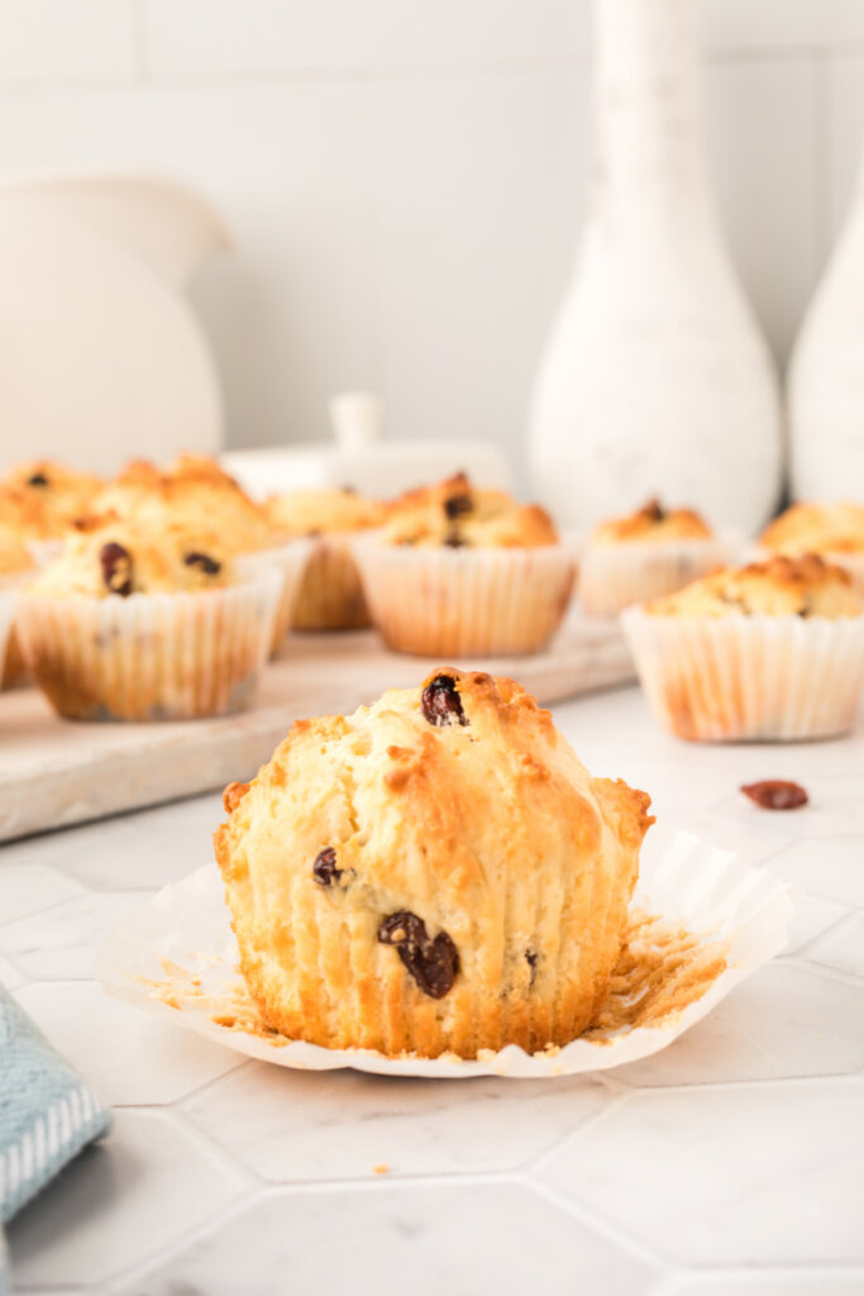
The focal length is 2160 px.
Operator: How much jaw opening does the dried cranberry piece at <421, 953> require in inches? Leave out the unit.
Robot: 0.3
Operator: How long is the dried cranberry piece at <421, 953> please in inches? Leave out the unit.
Robot: 0.6
Operator: Which is the bigger of the two objects in reality, the paper muffin liner at <635, 1020> or the golden brown muffin top at <430, 799>?
Robot: paper muffin liner
